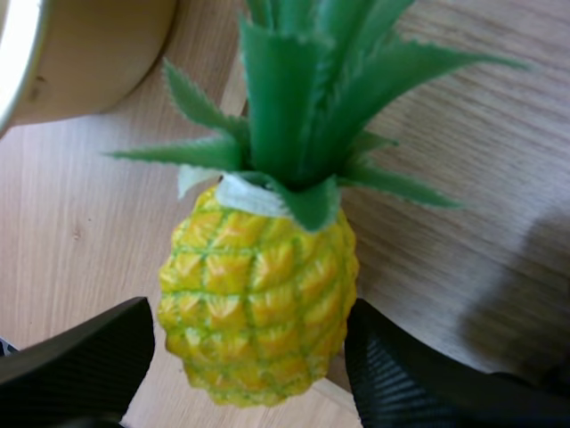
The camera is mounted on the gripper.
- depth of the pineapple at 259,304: 0.08 m.
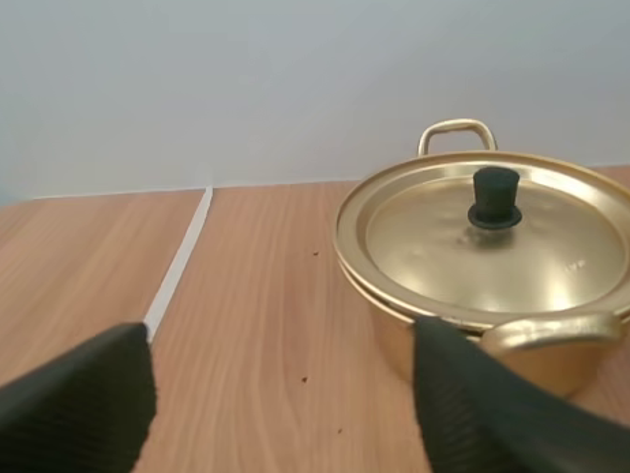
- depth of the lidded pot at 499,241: 0.26 m.
